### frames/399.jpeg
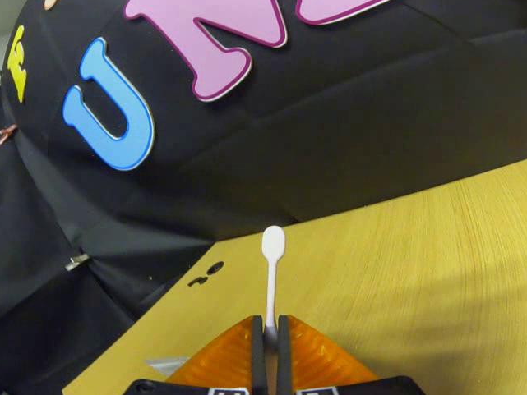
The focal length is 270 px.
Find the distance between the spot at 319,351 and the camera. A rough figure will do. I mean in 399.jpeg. Roughly 10 cm
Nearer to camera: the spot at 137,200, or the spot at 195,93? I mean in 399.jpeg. The spot at 195,93
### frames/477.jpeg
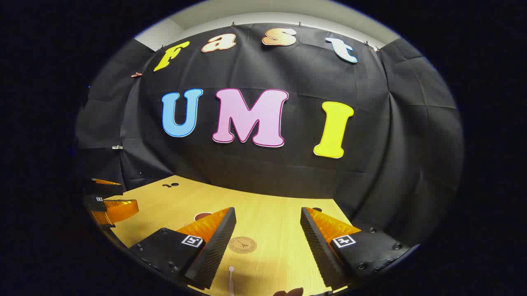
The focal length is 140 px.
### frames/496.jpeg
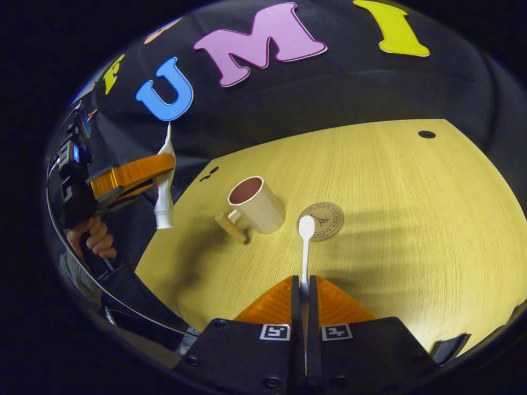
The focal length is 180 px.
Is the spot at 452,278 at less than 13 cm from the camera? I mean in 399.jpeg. No
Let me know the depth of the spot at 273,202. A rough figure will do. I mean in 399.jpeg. Roughly 53 cm
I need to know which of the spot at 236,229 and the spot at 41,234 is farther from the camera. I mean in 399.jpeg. The spot at 41,234
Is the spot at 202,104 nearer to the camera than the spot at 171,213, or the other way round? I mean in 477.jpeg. The spot at 171,213
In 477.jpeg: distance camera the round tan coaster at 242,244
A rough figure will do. Roughly 30 cm
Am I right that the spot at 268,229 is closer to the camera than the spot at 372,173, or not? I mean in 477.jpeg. Yes
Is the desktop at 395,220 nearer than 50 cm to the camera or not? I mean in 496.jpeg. Yes
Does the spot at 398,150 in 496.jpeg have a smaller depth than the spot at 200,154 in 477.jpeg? Yes
